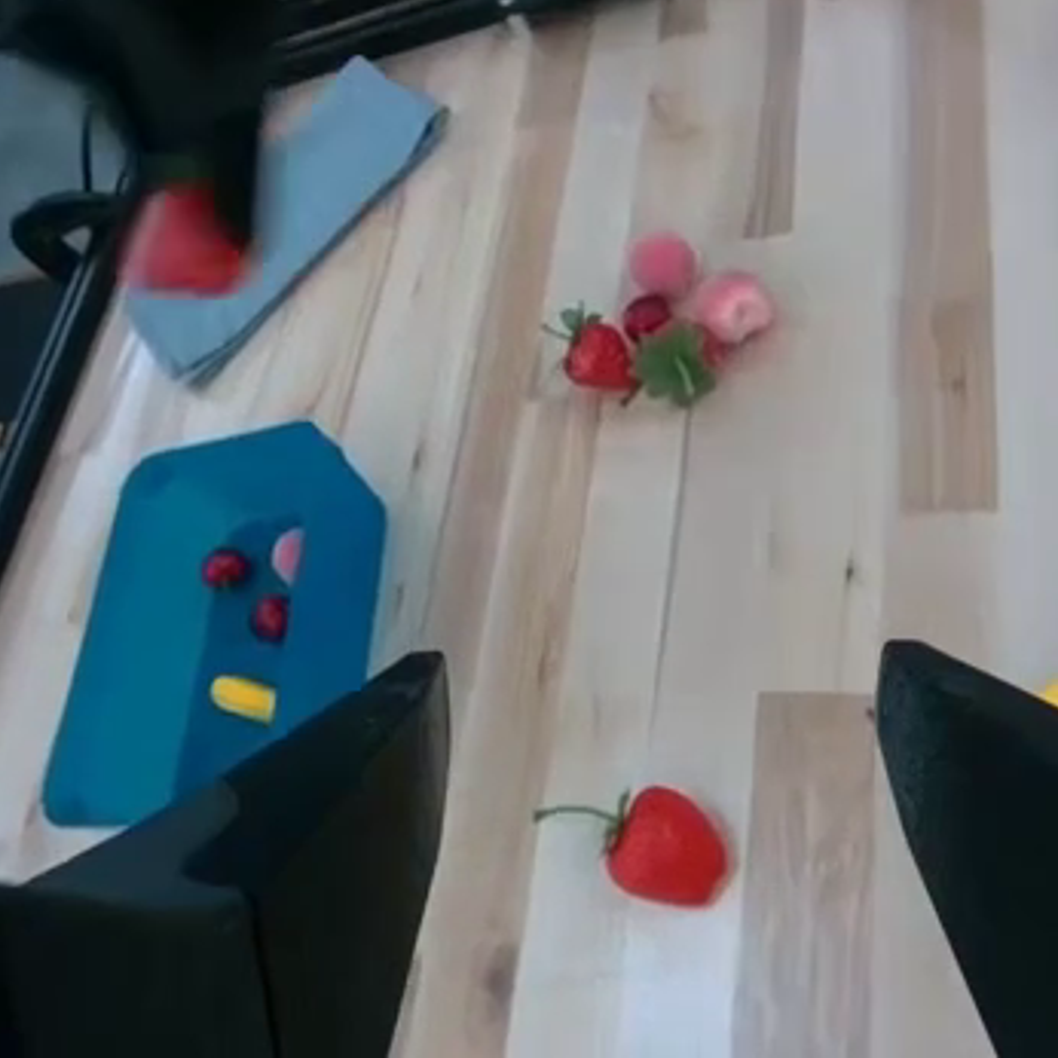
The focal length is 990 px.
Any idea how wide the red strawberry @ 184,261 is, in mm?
29 millimetres.
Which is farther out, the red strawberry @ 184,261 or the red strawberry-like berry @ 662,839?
The red strawberry-like berry.
